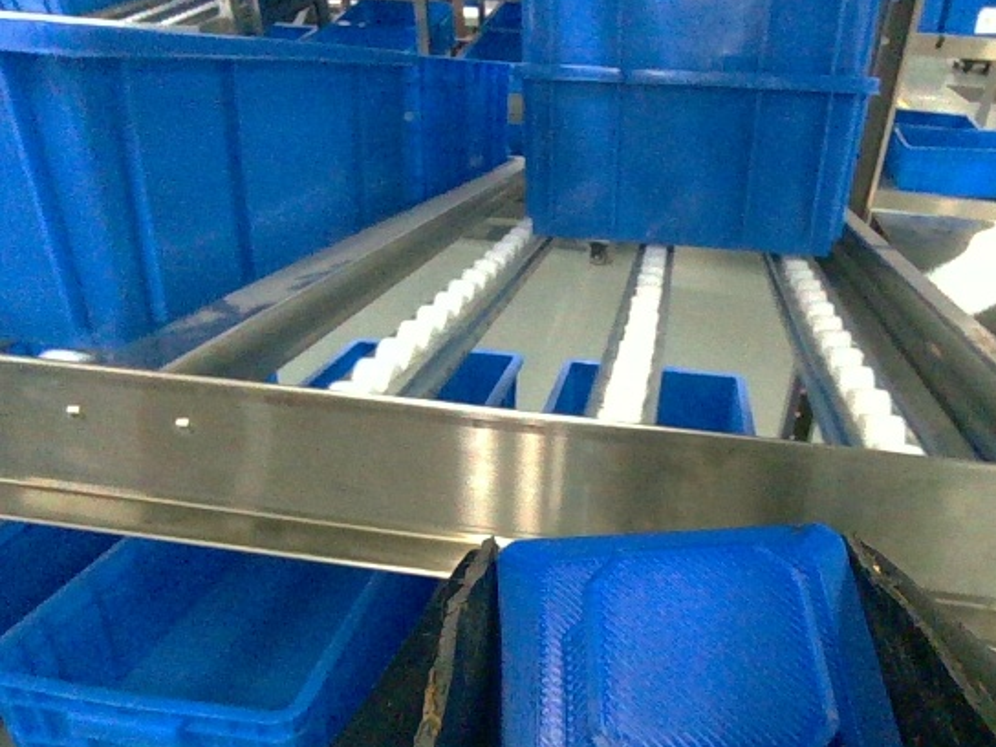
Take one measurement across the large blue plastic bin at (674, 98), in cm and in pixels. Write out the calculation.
Real span ≈ 32.6 cm
Edge pixels: (523, 94), (867, 104)
Span in pixels = √((867 − 523)² + (104 − 94)²) = 344 px
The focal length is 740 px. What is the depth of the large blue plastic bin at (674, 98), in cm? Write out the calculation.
Depth = focal length × real span ÷ span in pixels = 740 × 32.6 ÷ 344 = 70.1 cm
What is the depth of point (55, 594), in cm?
76.8
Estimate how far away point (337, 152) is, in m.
0.638
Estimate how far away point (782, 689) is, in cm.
7.6
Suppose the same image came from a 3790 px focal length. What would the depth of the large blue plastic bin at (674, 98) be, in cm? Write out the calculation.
Depth = focal length × real span ÷ span in pixels = 3790 × 32.6 ÷ 344 = 359.2 cm
